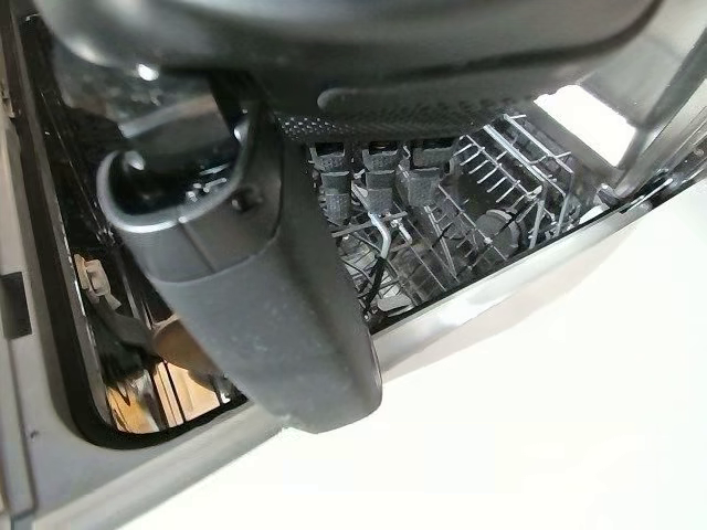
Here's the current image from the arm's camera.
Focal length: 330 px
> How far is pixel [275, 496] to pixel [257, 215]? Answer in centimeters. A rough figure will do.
9 cm
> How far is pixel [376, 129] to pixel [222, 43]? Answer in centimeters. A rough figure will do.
3 cm
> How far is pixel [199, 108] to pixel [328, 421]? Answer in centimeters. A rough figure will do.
8 cm
